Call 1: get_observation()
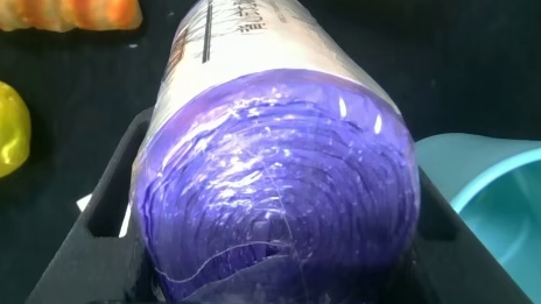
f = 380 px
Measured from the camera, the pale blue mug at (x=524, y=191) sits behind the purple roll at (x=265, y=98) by 12.0 centimeters.
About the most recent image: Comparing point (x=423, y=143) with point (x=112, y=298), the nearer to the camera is point (x=112, y=298).
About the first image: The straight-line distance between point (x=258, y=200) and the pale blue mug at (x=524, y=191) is 16.8 centimeters.
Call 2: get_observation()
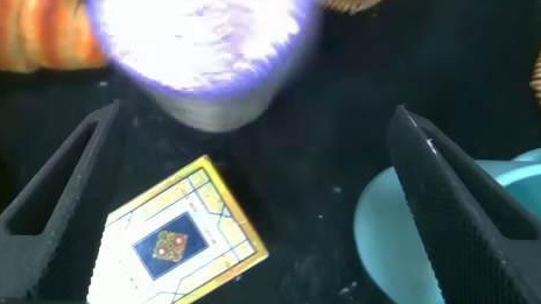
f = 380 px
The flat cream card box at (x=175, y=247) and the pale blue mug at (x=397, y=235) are 10.6 centimeters apart.
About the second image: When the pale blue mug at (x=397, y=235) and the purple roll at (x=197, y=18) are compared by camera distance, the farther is the pale blue mug.
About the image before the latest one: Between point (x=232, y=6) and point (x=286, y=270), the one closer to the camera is point (x=286, y=270).
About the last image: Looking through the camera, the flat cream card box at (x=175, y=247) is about 19.3 centimeters away.
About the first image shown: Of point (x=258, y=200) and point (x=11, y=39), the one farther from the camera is point (x=11, y=39).
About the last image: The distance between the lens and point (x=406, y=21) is 21.8 centimeters.
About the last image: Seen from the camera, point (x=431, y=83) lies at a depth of 22.1 centimeters.
